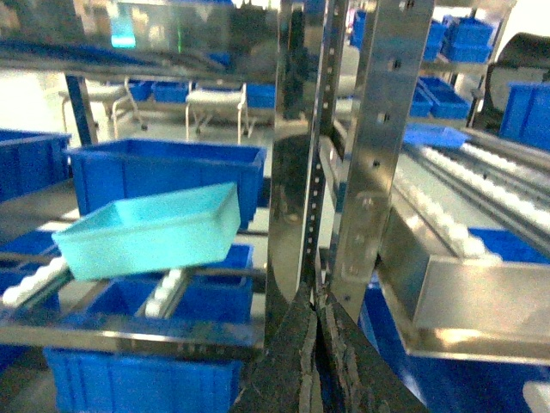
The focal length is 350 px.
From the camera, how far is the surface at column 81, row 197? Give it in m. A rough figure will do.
The surface at column 81, row 197 sits about 0.88 m away.
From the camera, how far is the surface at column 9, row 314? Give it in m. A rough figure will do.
0.50 m from the camera.
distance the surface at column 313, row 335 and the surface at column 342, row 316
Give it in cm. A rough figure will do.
Somewhere around 1 cm.
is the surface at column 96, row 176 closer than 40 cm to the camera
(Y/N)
N.
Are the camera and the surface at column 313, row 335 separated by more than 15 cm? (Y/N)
N.
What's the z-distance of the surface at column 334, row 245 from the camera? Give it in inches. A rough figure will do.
About 17 in.
